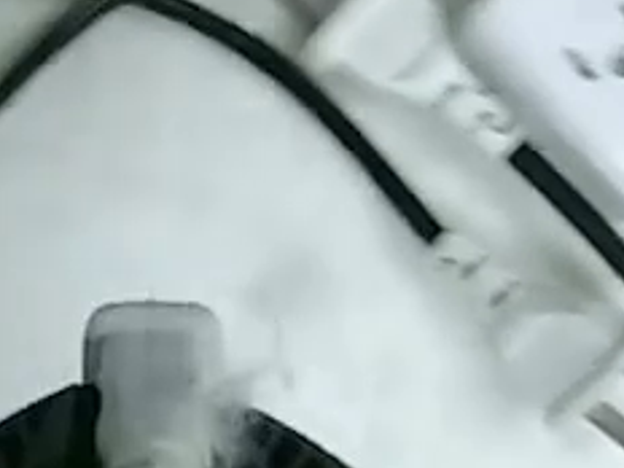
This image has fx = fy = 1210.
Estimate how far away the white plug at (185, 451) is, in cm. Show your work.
True size ≈ 1.4 cm
Edge pixels: (101, 461), (232, 446)
Size in pixels = √((232 - 101)² + (461 - 446)²) = 132 px
Depth = focal length × true size / size in pixels = 1210 × 1.4 / 132 = 12.8 cm
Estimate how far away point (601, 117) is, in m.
0.20
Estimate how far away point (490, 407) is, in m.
0.22
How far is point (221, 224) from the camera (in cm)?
21.9
